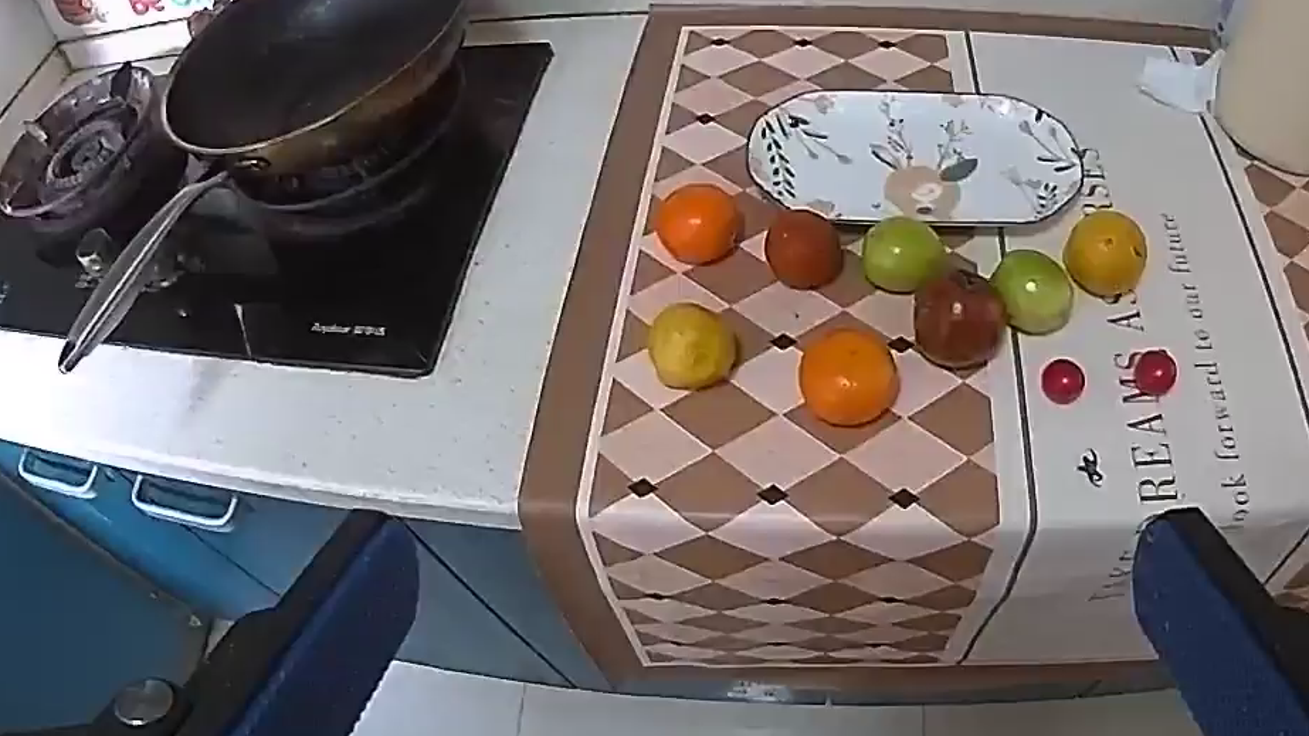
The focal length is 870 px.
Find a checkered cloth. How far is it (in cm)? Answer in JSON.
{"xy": [767, 515], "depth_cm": 53.2}
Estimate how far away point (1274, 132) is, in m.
0.700
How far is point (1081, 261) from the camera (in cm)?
61.9
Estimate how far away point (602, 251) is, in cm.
68.2
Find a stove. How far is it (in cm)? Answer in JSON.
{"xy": [255, 220], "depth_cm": 71.4}
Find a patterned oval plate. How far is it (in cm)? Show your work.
Location: (916, 159)
Edges: (745, 150), (1086, 165)
Span in the image = sqrt((1086 - 745)**2 + (165 - 150)**2) = 341 px
True span ~ 28.8 cm
Depth = focal length * true span / span in the image = 870 * 28.8 / 341 = 73.5 cm
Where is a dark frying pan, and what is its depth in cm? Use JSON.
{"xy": [321, 54], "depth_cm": 75.5}
